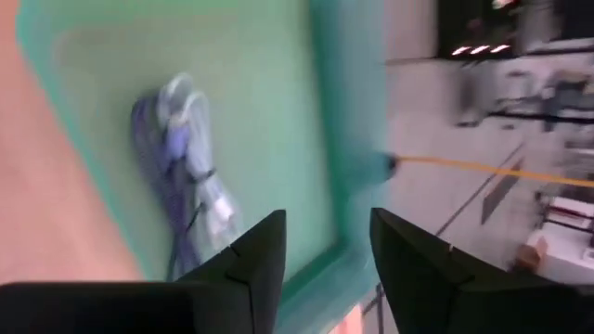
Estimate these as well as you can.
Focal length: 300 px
The left/right gap between the gripper fingers and the teal bin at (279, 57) measures 1 in to the left.
The forward distance from the fingertips along the gripper's pointing direction to the teal bin is 6 in.
For pointing at the teal bin, the required shift in the wrist image is up.
